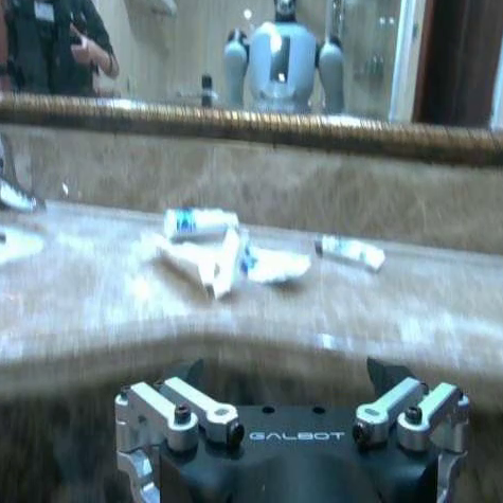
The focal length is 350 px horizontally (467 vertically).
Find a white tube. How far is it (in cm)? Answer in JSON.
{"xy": [343, 249], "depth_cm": 57.0}
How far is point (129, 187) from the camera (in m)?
0.747
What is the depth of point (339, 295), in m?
0.446
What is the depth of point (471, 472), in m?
0.357
